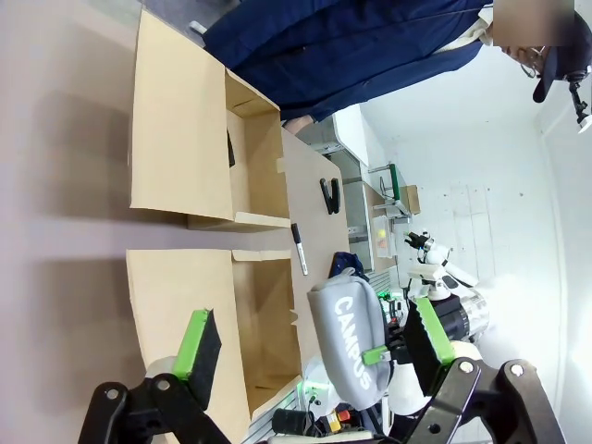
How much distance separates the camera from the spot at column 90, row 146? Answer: It's 33.9 cm away.
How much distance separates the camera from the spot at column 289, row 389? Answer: It's 53.2 cm away.
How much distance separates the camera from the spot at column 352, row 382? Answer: It's 44.5 cm away.
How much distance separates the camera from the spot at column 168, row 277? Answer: It's 30.2 cm away.
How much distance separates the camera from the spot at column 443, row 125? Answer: It's 345.2 cm away.
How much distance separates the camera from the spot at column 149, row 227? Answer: It's 41.8 cm away.
